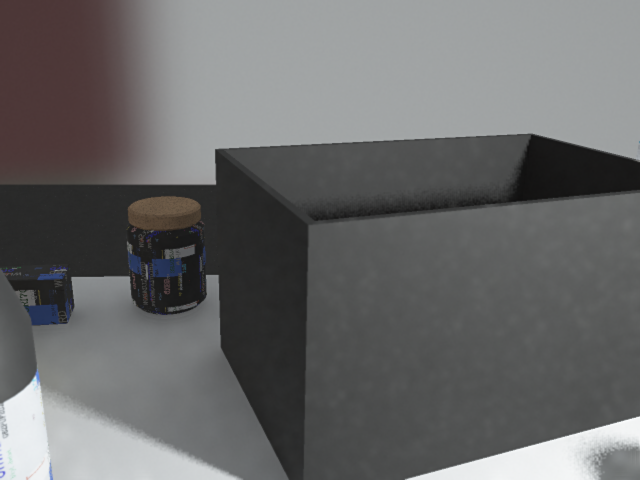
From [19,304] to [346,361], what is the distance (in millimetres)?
165

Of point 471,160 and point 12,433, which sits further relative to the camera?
point 471,160

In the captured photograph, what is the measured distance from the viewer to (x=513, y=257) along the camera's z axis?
0.36m

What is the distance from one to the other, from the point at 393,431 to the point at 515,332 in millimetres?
95

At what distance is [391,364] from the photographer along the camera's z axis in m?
0.36

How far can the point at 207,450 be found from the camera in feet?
1.34

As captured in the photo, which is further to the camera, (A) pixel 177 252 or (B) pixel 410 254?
(A) pixel 177 252

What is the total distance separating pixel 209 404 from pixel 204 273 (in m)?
0.18

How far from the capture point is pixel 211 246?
11.687 feet

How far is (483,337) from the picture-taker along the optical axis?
37.6cm

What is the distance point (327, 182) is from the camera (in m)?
0.52

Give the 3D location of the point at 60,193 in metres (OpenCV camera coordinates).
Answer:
(-1.856, -0.333, 4.536)

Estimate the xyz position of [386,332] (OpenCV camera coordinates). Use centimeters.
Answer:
(3.6, 5.1, 34.8)

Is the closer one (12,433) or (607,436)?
(12,433)

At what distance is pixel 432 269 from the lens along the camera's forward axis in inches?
13.62

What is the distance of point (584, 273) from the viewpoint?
0.39m

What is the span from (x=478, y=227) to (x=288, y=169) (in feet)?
0.65
